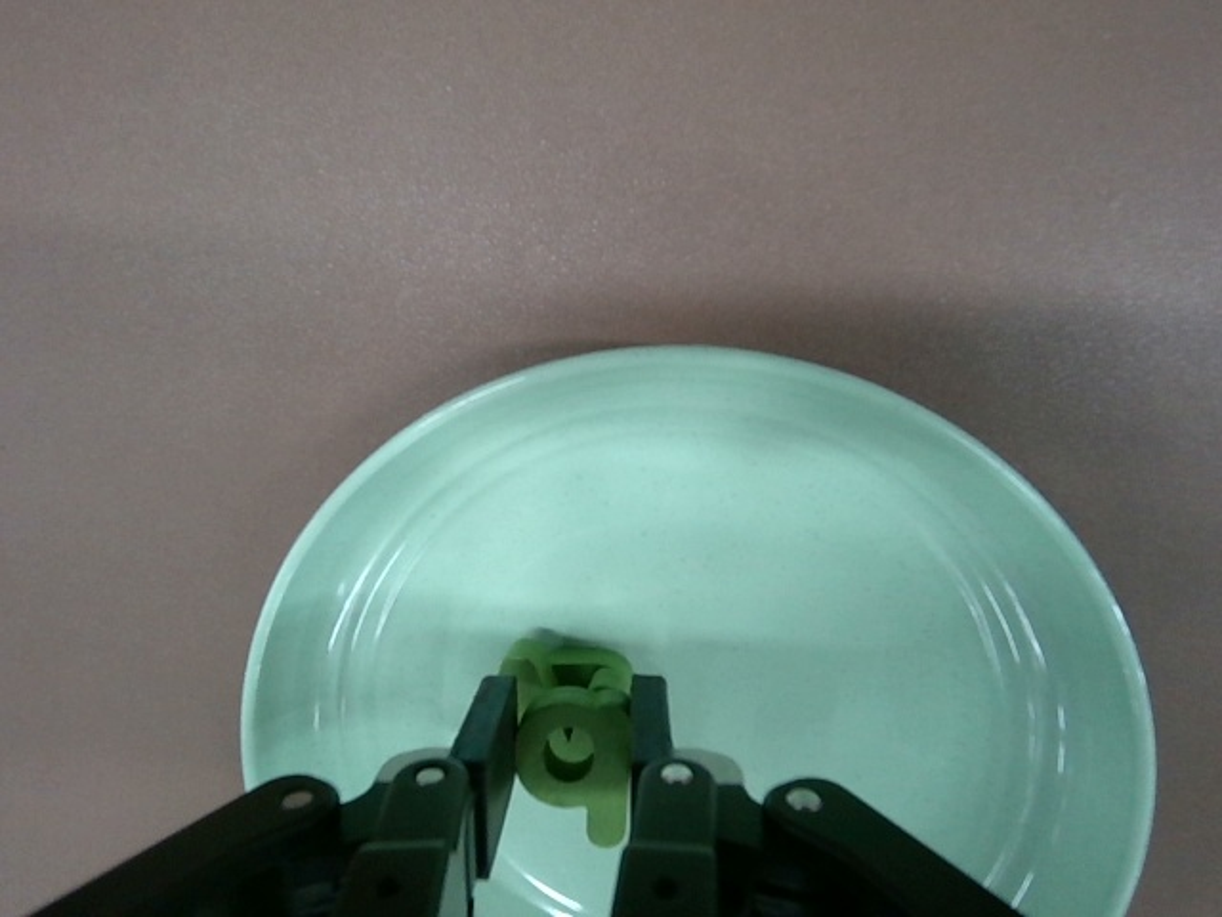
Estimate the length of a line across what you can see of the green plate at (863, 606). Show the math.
True size: about 17.4 cm
Edges: (303, 535), (1143, 676)
Size in pixels = sqrt((1143 - 303)^2 + (676 - 535)^2) = 852 px
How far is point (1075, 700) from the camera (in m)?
0.16
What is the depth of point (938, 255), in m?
0.16
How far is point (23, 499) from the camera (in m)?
0.19
